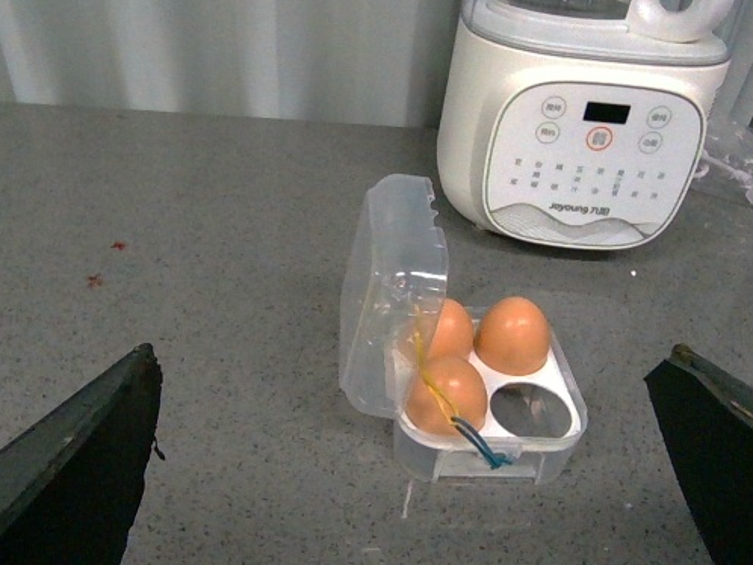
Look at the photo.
**to point at the box @ [534, 449] how must the gripper move in left right and up down
Reply in plain English.**
Correction is 8.3 cm right and 17.3 cm down.

**how much further does the gripper need to advance to be level with the box @ [534, 449]
Reply in plain English.**
13.2 cm.

